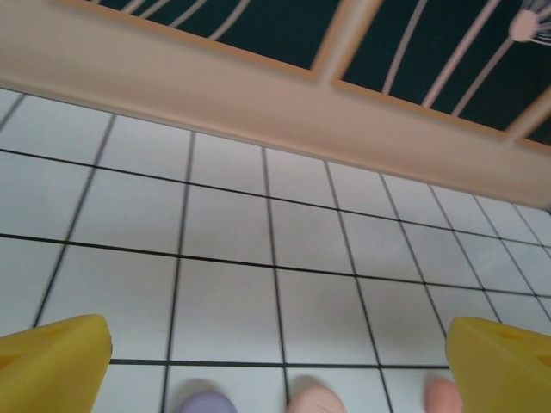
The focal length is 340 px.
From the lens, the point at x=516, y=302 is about 0.461 metres away.
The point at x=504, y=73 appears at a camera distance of 0.472 metres.
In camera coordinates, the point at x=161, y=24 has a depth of 0.391 metres.
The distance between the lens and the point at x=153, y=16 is 0.385 metres.
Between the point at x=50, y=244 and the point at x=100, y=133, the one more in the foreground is the point at x=50, y=244.
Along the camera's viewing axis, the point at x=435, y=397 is 0.312 metres out.
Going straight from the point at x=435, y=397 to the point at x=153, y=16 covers 0.492 metres.
